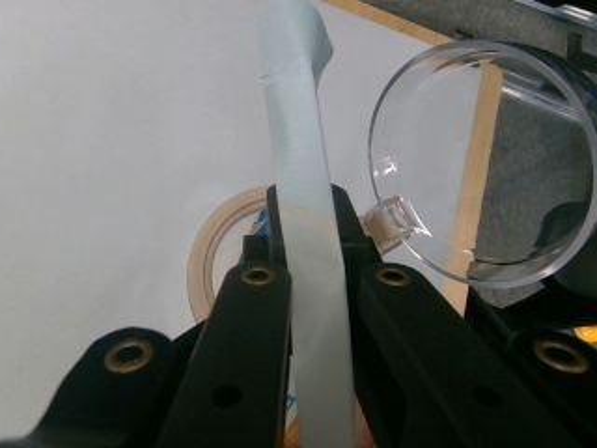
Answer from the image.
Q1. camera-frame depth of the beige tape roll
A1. Approximately 16.1 centimeters.

